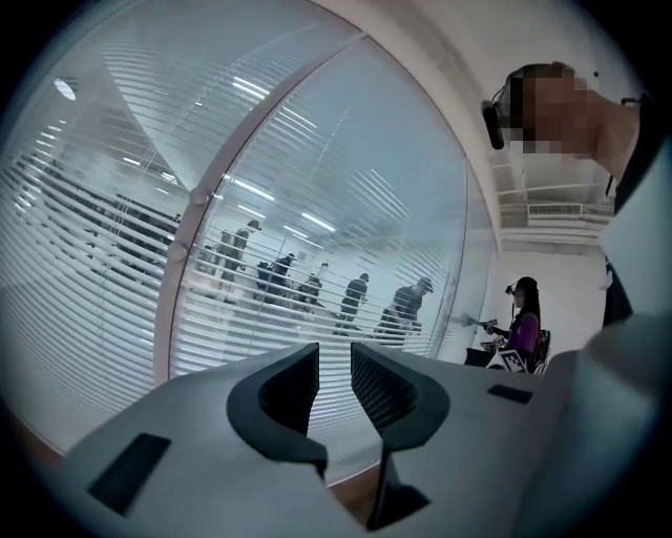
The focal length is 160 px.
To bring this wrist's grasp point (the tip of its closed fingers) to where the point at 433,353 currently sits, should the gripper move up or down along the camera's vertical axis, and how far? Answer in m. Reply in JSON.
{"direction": "down", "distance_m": 0.348}

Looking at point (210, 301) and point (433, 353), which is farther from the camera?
point (433, 353)

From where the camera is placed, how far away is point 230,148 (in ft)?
0.624

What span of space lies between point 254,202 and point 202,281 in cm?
15.1

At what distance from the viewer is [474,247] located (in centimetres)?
79.4

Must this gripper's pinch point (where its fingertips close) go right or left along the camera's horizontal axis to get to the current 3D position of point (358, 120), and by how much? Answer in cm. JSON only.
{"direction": "right", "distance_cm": 5.3}

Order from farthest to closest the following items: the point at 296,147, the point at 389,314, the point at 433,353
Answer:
1. the point at 433,353
2. the point at 389,314
3. the point at 296,147

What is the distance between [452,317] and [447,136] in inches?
38.21

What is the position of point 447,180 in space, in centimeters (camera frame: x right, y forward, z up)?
(52.1, 58.9, 40.5)

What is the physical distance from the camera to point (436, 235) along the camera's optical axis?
55.0cm

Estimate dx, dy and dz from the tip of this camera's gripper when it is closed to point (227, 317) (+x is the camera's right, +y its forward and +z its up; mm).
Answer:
(-187, 117, -30)

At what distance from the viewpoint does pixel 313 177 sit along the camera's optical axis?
284 millimetres

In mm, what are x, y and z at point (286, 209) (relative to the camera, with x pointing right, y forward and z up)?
(-87, 265, 103)

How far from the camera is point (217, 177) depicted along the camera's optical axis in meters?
0.190

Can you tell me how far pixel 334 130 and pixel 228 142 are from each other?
22.8 centimetres

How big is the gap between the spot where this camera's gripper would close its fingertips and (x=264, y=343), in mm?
225

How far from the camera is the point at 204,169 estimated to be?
17.5cm

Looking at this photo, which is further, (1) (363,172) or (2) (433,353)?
(2) (433,353)

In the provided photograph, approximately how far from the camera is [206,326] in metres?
0.207

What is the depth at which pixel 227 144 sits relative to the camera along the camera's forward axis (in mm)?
186

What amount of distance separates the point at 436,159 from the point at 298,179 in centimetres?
64.0

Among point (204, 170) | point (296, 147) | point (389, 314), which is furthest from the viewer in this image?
point (389, 314)

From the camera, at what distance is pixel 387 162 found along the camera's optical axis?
15.28 inches

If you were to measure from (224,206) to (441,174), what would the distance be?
2.590 ft

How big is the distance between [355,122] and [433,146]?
449 millimetres

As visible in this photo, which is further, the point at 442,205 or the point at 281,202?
the point at 442,205

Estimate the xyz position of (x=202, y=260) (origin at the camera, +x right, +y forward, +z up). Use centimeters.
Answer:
(-20.2, 19.9, 1.1)
